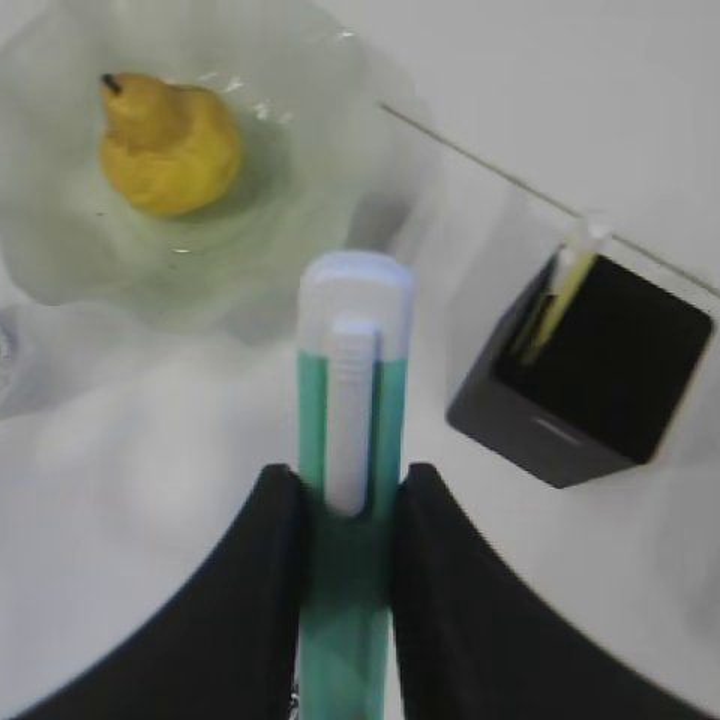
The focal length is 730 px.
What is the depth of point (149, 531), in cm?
37.6
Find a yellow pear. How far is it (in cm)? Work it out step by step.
Location: (170, 143)
Opposite edges: (101, 143), (241, 149)
Apparent size = √((241 - 101)² + (149 - 143)²) = 140 px
True size ≈ 7.1 cm
Distance from the camera = focal length · true size / apparent size = 730 · 7.1 / 140 = 37.0 cm
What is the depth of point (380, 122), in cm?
39.6
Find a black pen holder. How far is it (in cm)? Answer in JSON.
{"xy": [588, 375], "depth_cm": 32.3}
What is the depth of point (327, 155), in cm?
42.4
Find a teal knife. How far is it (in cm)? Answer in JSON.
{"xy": [351, 390], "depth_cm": 10.3}
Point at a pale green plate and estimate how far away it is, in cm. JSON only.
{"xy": [17, 225], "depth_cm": 38.1}
